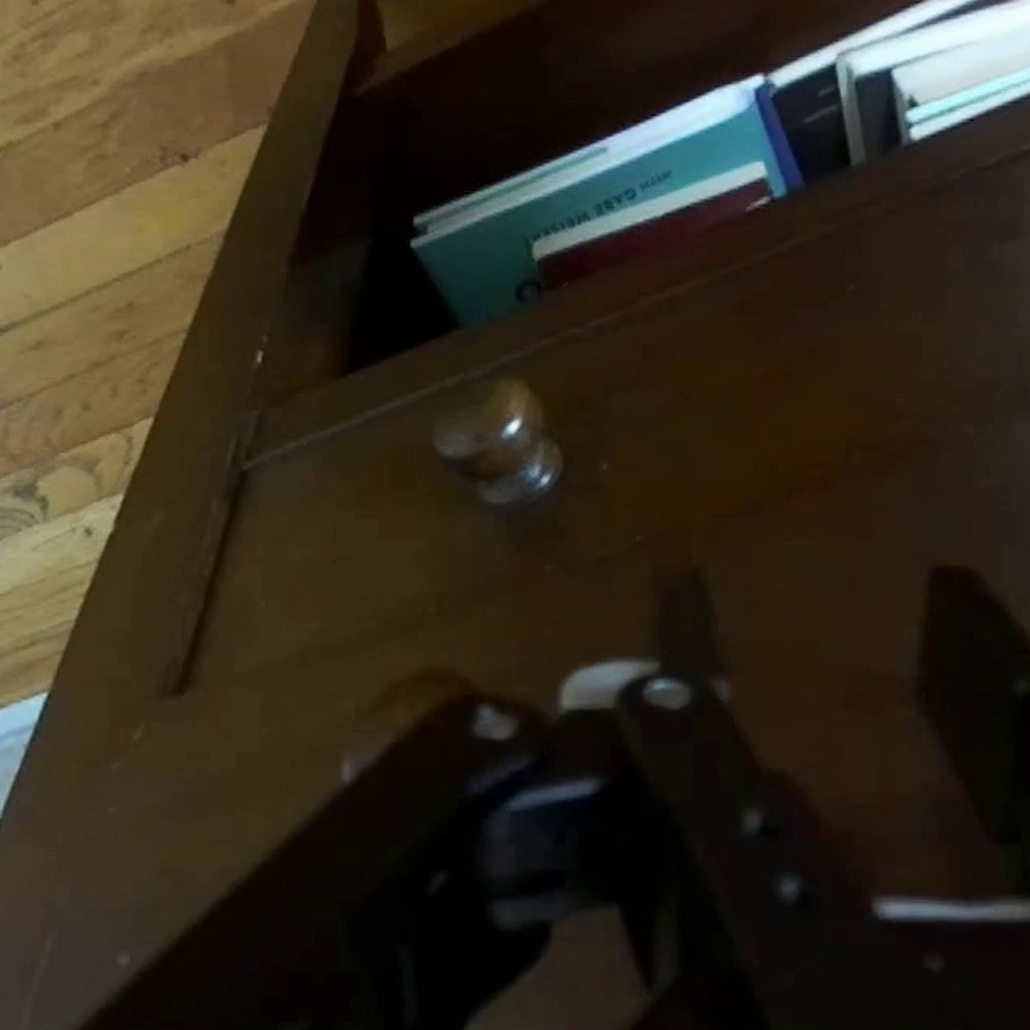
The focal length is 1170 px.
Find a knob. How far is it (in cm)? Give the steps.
Location: (496, 439)
Endpoints: (473, 404), (533, 497)
Span in pixels = √((533 − 473)² + (497 − 404)²) = 111 px
Physical span ≈ 2.5 cm
Distance = focal length × physical span / span in pixels = 1170 × 2.5 / 111 = 26.4 cm
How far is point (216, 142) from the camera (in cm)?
74.0
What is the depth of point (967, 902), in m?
0.152
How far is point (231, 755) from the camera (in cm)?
24.2
